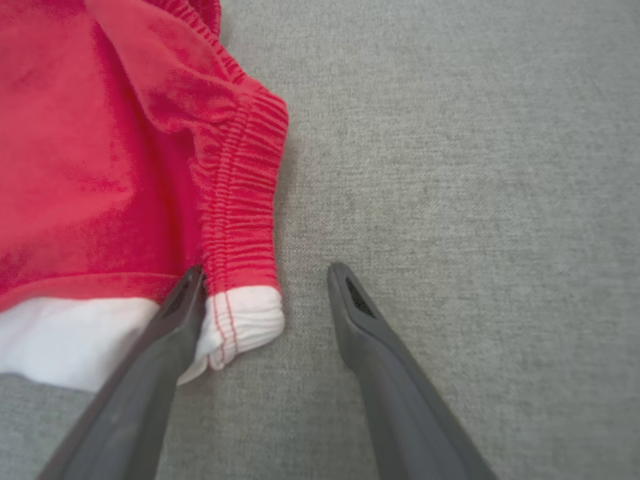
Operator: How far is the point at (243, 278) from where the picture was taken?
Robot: 9.4 centimetres
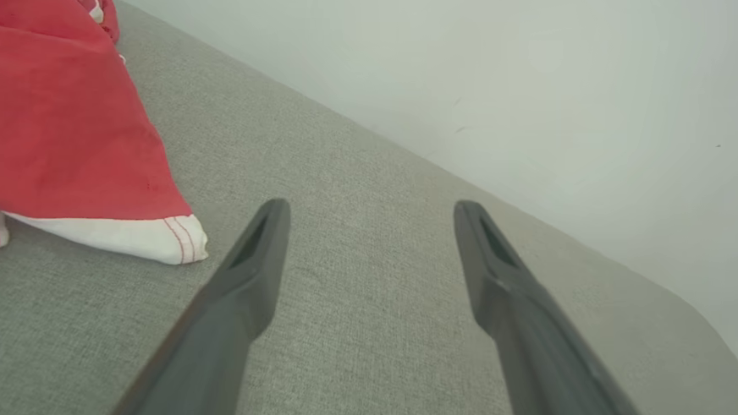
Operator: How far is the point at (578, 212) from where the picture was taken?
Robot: 75.3 centimetres
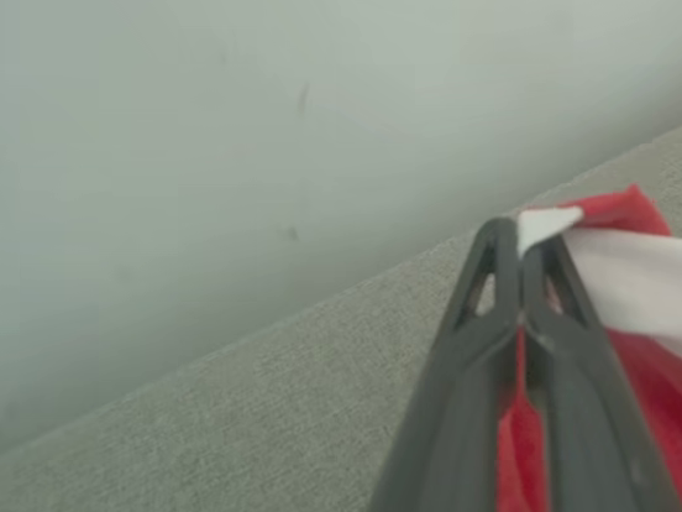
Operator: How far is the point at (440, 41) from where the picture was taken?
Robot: 35.8 centimetres
